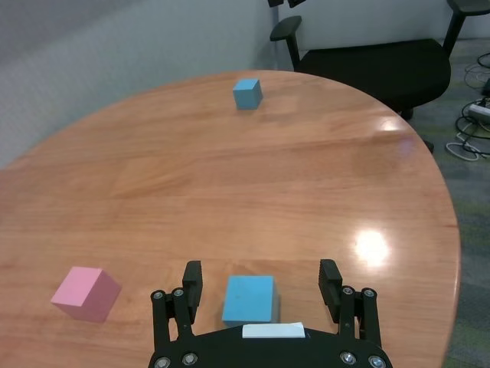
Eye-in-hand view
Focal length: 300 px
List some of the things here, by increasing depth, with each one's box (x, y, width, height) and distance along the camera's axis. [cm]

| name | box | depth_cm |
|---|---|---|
| blue cube | [222, 276, 57, 51] | 18.3 |
| pink cube | [51, 267, 70, 55] | 21.8 |
| blue cube | [233, 79, 30, 31] | 40.5 |
| black office chair | [270, 0, 220, 120] | 100.3 |
| white power strip | [468, 104, 22, 19] | 132.8 |
| black cable | [455, 98, 35, 60] | 137.4 |

